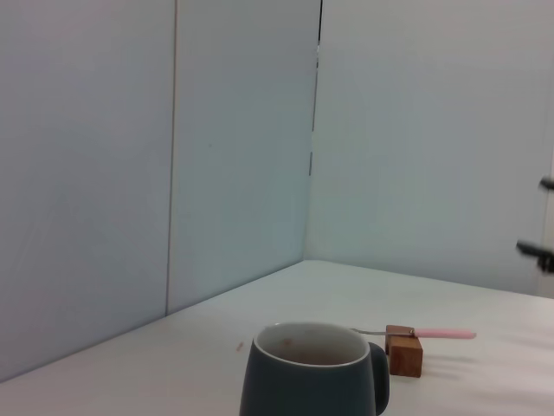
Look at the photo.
**How far from the camera would you say point (322, 162) is? Roughly is fine.**
about 98 cm

**What's the range from the camera to point (27, 277)? Roughly is fine.**
about 48 cm

**What's the length of the vector from point (150, 194) to point (415, 45)? Roughly is fine.**
about 55 cm

**Let me know the depth of point (514, 320). Roughly is fine.**
about 70 cm

**Is point (415, 45) located more distant from the camera compared to point (69, 368)?**
yes

